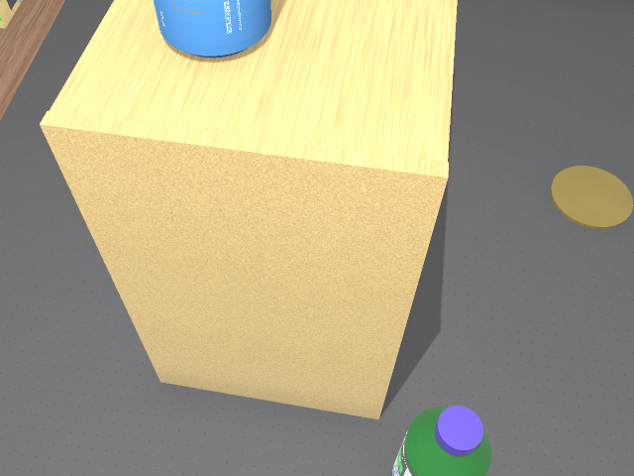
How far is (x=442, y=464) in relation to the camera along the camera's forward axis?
431 millimetres

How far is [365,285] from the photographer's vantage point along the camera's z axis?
385mm

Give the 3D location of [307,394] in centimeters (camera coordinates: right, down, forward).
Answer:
(-0.8, 13.5, 54.4)

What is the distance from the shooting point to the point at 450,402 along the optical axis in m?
0.576

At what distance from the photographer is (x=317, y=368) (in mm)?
497

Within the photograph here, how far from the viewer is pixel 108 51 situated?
1.138 ft

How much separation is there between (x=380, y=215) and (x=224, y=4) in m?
0.132

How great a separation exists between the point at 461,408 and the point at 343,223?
174 mm

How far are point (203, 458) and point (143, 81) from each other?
0.345 metres

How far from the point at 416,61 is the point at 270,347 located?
9.53 inches

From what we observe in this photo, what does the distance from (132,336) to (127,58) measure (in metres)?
0.337

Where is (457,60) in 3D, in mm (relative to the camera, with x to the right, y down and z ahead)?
(189, -238, 853)

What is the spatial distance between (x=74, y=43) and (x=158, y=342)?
544 millimetres

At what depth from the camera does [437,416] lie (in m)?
0.448

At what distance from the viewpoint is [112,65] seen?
340 mm

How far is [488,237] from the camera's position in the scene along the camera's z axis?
684 mm

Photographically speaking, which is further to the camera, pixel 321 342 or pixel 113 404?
pixel 113 404

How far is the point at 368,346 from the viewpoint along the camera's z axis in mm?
451

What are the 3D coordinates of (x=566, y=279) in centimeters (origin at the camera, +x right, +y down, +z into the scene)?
(25.7, 4.2, 65.5)
